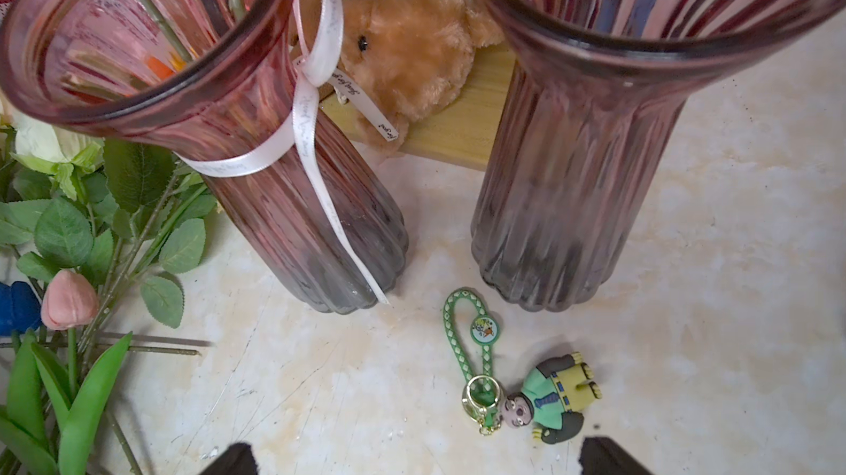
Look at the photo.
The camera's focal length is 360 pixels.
<question>Splitting the image down the middle and listing items per half, on which half's list, left or right, does the pinkish vase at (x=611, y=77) appear? Format: JSON</question>
<answer>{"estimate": "right"}</answer>
<question>If a robot sorting these two by position mixed up its rule and ordered them left-to-right instead of right-to-left, which comes first, the teddy bear or the pinkish vase? Format: JSON</question>
<answer>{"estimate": "the teddy bear"}</answer>
<question>If pixel size alone were used to judge real size, would that method underestimate or overestimate the teddy bear relative to the pinkish vase? Format: JSON</question>
<answer>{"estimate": "underestimate"}</answer>
